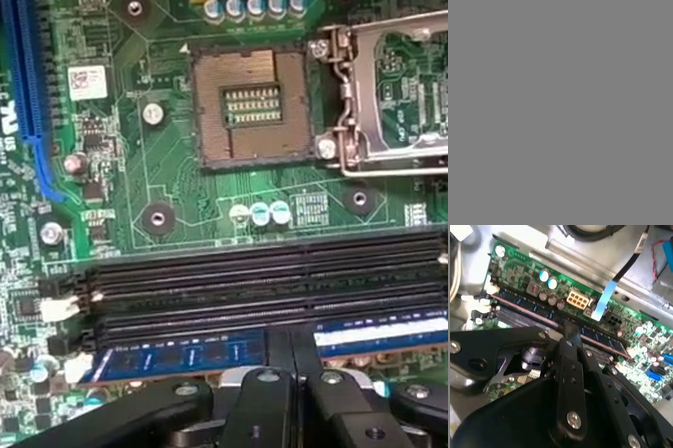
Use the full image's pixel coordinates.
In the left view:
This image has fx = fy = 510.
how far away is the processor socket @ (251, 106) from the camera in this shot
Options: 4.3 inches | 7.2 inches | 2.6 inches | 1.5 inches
7.2 inches
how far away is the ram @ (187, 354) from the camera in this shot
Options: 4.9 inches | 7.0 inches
7.0 inches
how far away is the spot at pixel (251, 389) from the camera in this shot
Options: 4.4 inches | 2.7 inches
4.4 inches
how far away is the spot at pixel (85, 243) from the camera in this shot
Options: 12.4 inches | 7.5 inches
7.5 inches
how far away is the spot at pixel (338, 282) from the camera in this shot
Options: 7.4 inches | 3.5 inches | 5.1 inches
7.4 inches
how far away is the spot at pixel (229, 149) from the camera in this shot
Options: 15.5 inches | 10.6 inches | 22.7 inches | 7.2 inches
7.2 inches
